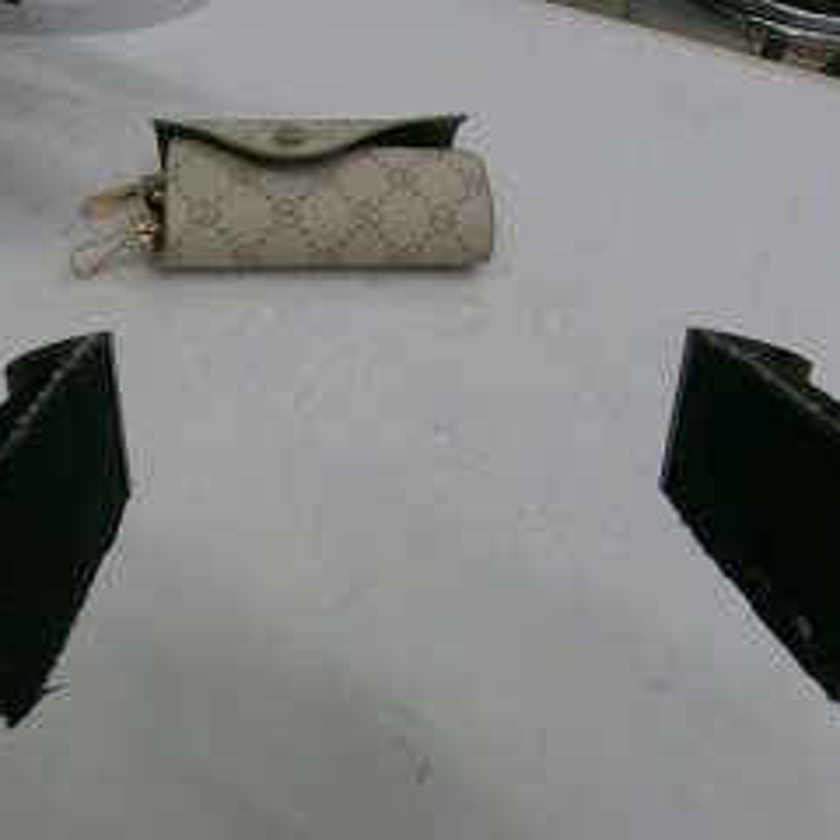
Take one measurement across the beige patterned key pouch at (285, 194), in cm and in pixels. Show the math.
Actual size ≈ 12.9 cm
Endpoints: (91, 198), (486, 190)
Size in pixels = √((486 − 91)² + (198 − 190)²) = 395 px
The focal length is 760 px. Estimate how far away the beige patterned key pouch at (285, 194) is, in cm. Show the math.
Depth = focal length × actual size ÷ size in pixels = 760 × 12.9 ÷ 395 = 24.8 cm
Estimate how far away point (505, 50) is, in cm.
37.0
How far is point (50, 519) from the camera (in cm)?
8.7
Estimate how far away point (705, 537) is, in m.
0.10
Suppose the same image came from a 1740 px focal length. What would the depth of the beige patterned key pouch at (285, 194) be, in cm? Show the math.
Depth = focal length × actual size ÷ size in pixels = 1740 × 12.9 ÷ 395 = 56.8 cm
